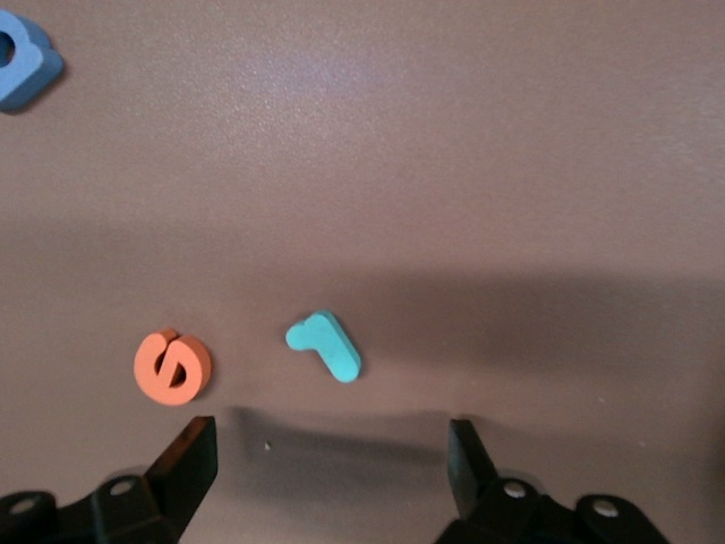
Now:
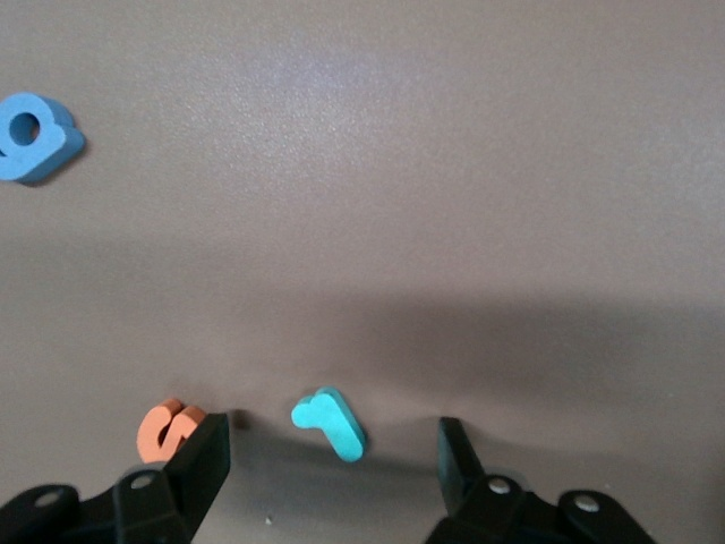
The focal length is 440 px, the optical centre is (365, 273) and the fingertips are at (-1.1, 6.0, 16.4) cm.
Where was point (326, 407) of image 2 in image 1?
[321, 328]
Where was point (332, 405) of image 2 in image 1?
[326, 326]
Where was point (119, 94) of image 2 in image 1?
[98, 13]
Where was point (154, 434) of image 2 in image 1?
[150, 362]
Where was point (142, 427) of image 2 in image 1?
[138, 356]
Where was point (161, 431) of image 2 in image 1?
[157, 358]
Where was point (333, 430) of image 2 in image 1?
[328, 350]
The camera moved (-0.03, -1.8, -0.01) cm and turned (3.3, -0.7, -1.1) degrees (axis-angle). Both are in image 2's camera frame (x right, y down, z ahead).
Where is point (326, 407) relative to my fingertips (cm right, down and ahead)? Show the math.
Match in image 1: (321, 328)
Lens distortion: small
Without the rotation = (321, 328) rotated by (-3.3, 0.7, 1.1) degrees = (325, 353)
Disparity in y = 353 − 407 = -54 px
Pixels from centre = 353 − 273 = 80 px
Depth = (focal length × move down − pixels from centre × move ahead) ÷ disparity = (440 × (-1.8) − 80 × (-0.01)) ÷ (-54) = (-792 − (-0.8)) ÷ (-54) = -791.2 ÷ (-54) = 14.7 cm
Right of the camera = (x − centre x) × depth ÷ focal length = (326 − 365) × 14.7 ÷ 440 = -1.3 cm
Down from the camera = (y − centre y) × depth ÷ focal length = (407 − 273) × 14.7 ÷ 440 = 4.5 cm
Offset = (right, down, depth) − fingertips = (-1.3, 4.5, 14.7) − (-1.1, 6.0, 16.4) = (-0.2, -1.5, -1.7) cm
Between the fingers? maybe
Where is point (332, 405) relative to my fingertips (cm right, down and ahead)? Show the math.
Match in image 1: (326, 326)
Lens distortion: small
Without the rotation = (326, 326) rotated by (-3.3, 0.7, 1.1) degrees = (330, 351)
Disparity in y = 351 − 405 = -54 px
Pixels from centre = 351 − 273 = 78 px
Depth = (focal length × move down − pixels from centre × move ahead) ÷ disparity = (440 × (-1.8) − 78 × (-0.01)) ÷ (-54) = (-792 − (-0.78)) ÷ (-54) = -791.22 ÷ (-54) = 14.7 cm
Right of the camera = (x − centre x) × depth ÷ focal length = (332 − 365) × 14.7 ÷ 440 = -1.1 cm
Down from the camera = (y − centre y) × depth ÷ focal length = (405 − 273) × 14.7 ÷ 440 = 4.4 cm
Offset = (right, down, depth) − fingertips = (-1.1, 4.4, 14.7) − (-1.1, 6.0, 16.4) = (0.0, -1.6, -1.7) cm
Between the fingers? maybe
